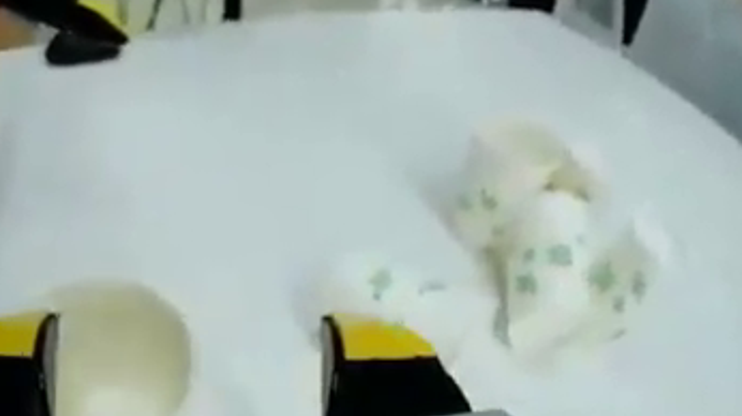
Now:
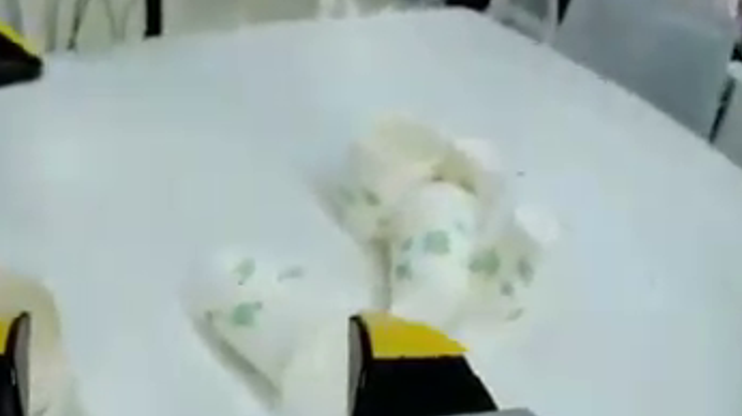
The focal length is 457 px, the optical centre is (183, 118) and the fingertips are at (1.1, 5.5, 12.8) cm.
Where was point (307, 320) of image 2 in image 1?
[451, 336]
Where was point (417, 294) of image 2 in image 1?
[540, 308]
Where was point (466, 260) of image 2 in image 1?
[585, 274]
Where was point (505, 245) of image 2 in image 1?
[621, 259]
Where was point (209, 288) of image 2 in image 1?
[334, 298]
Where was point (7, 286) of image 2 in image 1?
[110, 289]
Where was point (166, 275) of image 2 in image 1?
[273, 278]
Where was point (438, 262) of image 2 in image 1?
[561, 275]
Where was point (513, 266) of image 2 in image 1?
[628, 282]
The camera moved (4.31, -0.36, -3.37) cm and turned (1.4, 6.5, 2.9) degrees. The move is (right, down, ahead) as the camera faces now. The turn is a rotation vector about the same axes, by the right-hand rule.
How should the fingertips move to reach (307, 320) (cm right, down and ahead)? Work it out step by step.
In image 1: (451, 336)
Lens distortion: too large to triangulate
Estimated depth: about 19.9 cm
Right of the camera: about 6.0 cm
Down from the camera: about 9.7 cm
From the fingertips = (right, down, depth) - fingertips = (6.0, 9.7, 19.9) - (1.1, 5.5, 12.8) = (4.9, 4.2, 7.1) cm
Between the fingers? no
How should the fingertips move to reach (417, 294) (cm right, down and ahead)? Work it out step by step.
In image 1: (540, 308)
Lens distortion: too large to triangulate
Estimated depth: about 23.3 cm
Right of the camera: about 14.0 cm
Down from the camera: about 10.5 cm
From the fingertips = (right, down, depth) - fingertips = (14.0, 10.5, 23.3) - (1.1, 5.5, 12.8) = (12.9, 5.0, 10.5) cm
Between the fingers? no
